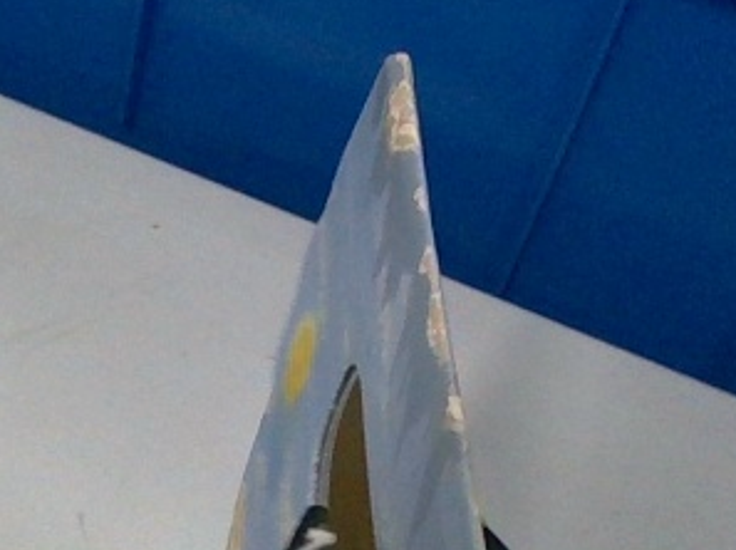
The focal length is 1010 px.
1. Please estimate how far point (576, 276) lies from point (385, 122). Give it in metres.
0.308 metres
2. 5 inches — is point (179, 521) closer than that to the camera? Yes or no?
No
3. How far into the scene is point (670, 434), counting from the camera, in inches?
12.6 inches
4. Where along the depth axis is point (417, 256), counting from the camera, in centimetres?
9.6 centimetres
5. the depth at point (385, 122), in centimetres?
11.6 centimetres
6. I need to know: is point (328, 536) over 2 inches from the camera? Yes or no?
Yes
